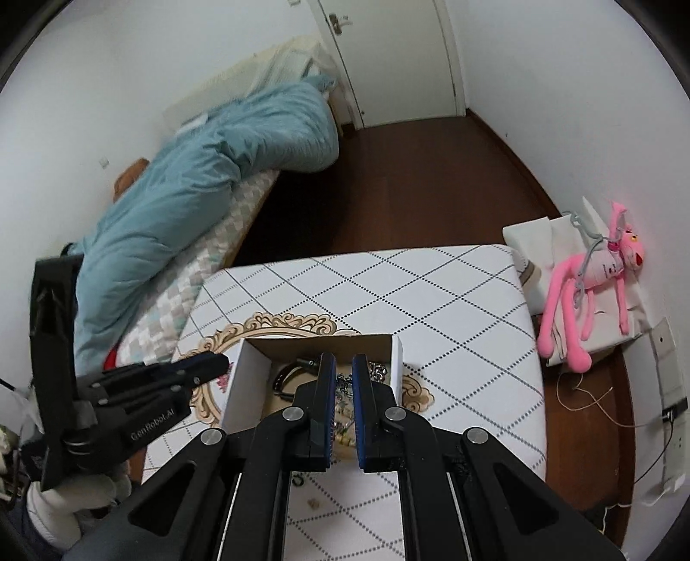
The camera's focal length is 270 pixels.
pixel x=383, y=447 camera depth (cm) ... 6.5
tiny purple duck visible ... 0
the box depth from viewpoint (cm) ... 28.0
